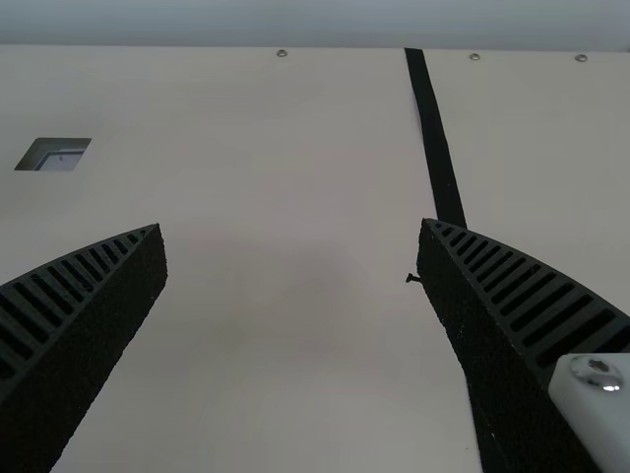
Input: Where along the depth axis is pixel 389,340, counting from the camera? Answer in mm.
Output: 279 mm.
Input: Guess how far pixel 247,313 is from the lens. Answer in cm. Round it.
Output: 29 cm.
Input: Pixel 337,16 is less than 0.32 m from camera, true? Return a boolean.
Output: False
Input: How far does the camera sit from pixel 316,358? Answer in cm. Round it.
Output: 27 cm.
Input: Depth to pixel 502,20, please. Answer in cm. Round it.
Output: 53 cm.
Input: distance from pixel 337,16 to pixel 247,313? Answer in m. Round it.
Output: 0.45 m.
